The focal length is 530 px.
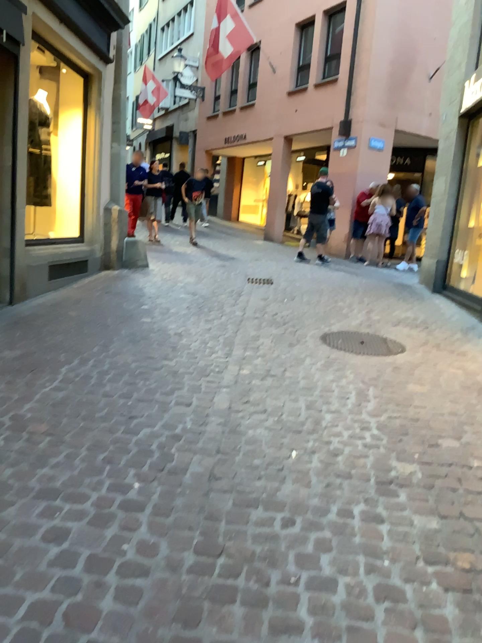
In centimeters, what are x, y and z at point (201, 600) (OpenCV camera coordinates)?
(-12, 88, 164)

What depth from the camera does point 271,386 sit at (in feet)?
11.5

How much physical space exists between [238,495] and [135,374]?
1.47m

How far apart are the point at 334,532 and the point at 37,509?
111cm

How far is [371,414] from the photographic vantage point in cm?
314

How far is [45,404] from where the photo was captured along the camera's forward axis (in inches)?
114

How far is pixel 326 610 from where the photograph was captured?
5.38 ft

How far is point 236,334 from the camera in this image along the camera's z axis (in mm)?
4613

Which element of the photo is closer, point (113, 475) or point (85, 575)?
point (85, 575)

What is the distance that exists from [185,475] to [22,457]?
716 millimetres

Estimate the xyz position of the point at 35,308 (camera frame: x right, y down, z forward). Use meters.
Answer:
(-1.84, -0.05, 4.77)

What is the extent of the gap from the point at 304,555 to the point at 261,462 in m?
0.66

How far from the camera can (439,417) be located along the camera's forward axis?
10.4 feet

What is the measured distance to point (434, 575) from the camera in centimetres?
183

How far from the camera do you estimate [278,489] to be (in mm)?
2271

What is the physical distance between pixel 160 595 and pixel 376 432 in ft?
5.31

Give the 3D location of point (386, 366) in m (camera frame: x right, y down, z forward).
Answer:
(1.13, 0.40, 4.09)

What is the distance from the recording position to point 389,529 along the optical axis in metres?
2.05

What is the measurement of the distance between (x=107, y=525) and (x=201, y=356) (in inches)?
81.8
